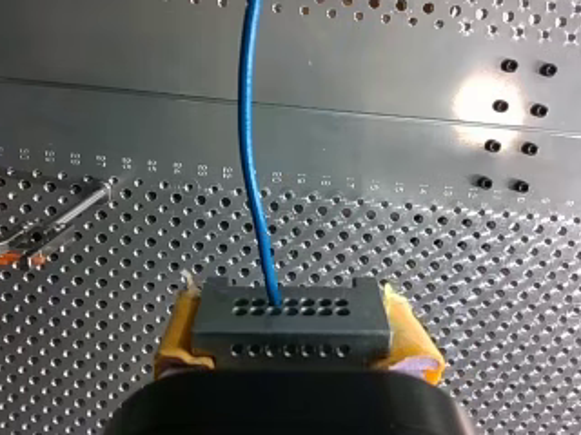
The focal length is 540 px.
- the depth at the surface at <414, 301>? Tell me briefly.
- Around 474 millimetres.
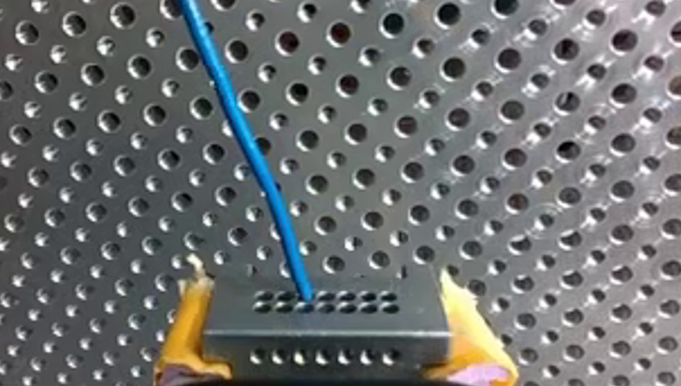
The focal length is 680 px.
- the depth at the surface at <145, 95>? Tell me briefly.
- Around 272 millimetres.
